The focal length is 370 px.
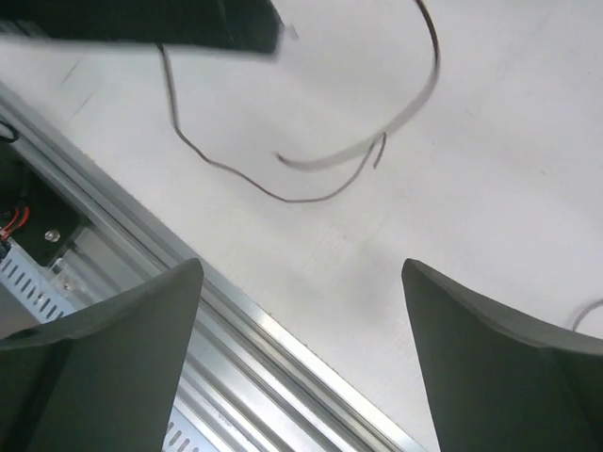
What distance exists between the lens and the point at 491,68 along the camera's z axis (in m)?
0.37

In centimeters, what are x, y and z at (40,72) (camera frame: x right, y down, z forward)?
(-30.8, -17.5, 42.5)

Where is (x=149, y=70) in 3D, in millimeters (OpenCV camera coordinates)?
(-172, -171, 407)

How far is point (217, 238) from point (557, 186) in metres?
0.33

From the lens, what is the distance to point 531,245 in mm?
330

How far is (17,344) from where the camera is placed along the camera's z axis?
6.6 cm

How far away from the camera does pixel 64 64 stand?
421mm

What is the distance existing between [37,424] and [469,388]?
0.09 metres

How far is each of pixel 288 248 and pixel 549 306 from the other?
0.24 metres

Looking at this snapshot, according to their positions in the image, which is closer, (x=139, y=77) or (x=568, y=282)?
(x=568, y=282)

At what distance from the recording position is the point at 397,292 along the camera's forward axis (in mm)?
340

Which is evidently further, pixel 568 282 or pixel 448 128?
pixel 448 128

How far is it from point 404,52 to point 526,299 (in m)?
0.27

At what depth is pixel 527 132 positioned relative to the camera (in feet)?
1.16

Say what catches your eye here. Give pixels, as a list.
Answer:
- wire (286, 200)

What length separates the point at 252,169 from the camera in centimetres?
37.7

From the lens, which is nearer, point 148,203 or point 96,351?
point 96,351

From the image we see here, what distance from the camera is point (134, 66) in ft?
1.34
